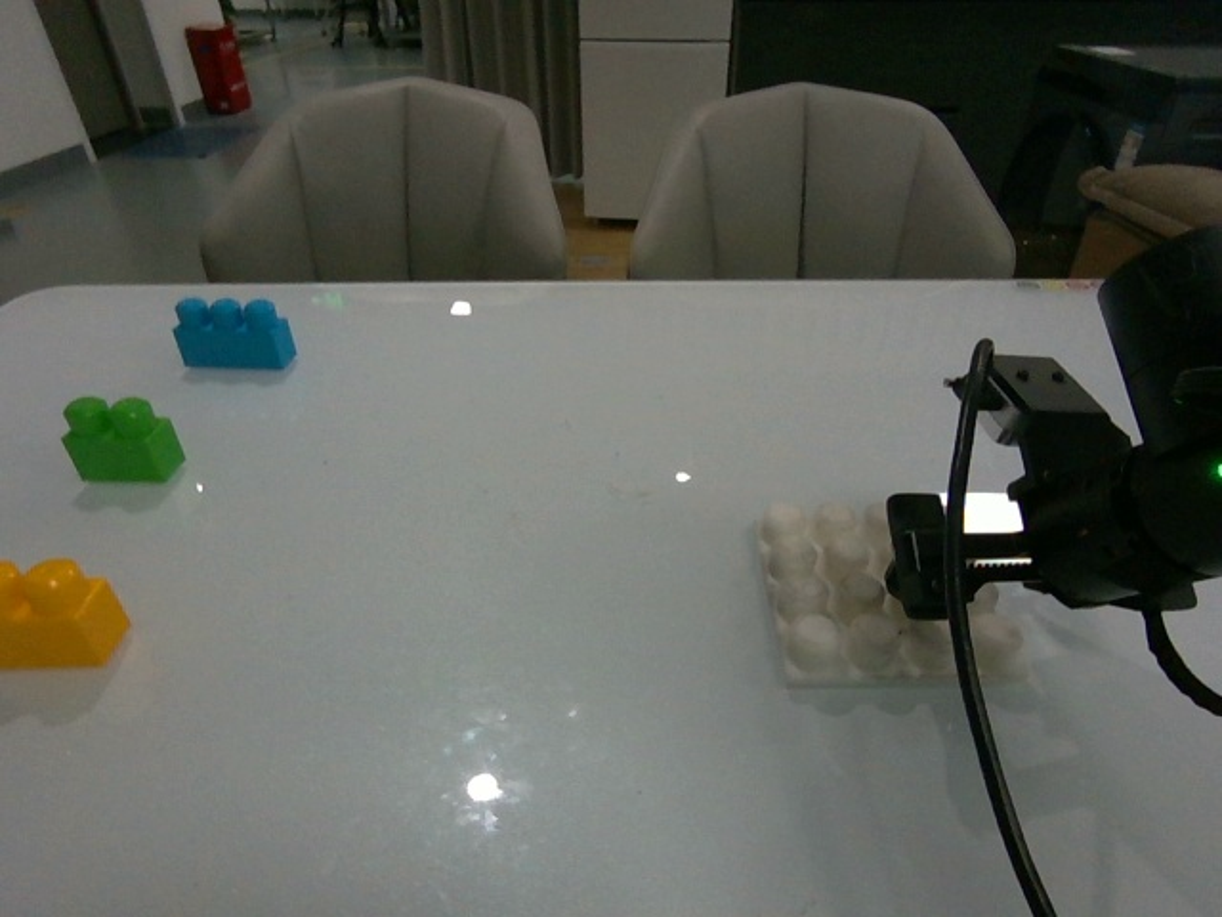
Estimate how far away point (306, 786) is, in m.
0.355
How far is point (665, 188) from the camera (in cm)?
96.8
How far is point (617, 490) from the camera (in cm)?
53.8
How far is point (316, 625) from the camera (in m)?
0.452
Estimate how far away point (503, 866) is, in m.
0.324
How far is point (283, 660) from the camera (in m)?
0.422
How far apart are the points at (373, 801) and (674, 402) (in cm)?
37.8
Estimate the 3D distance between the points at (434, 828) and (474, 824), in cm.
2.2
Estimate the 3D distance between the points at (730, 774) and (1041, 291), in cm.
74.3
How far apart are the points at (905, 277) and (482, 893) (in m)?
0.916
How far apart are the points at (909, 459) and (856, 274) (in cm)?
53.2
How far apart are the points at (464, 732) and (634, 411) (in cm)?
30.0
